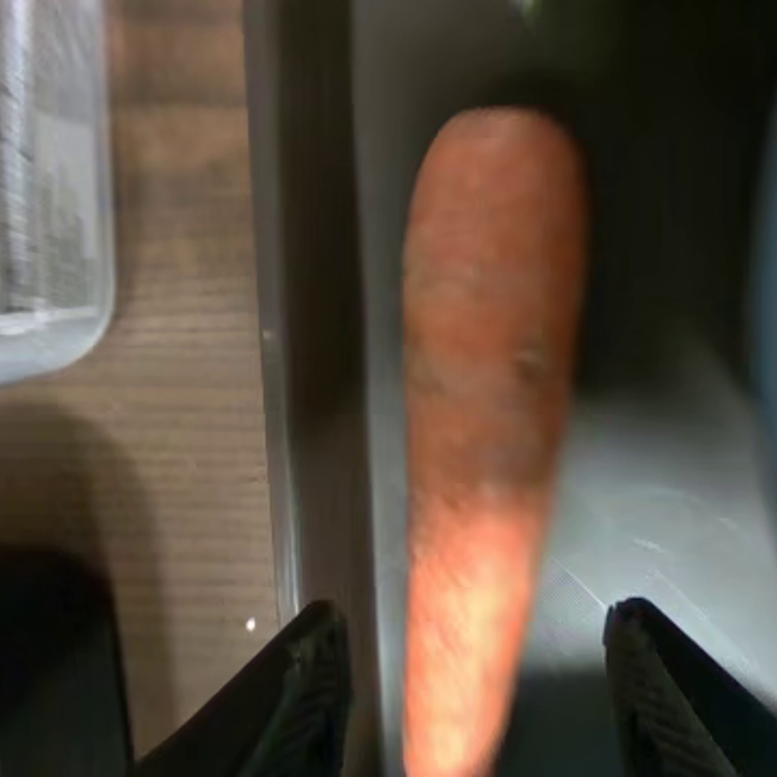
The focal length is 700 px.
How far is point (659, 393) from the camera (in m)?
0.132
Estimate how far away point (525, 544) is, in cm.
11.7
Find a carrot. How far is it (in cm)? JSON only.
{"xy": [499, 206], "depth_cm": 10.3}
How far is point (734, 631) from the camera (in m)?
0.136
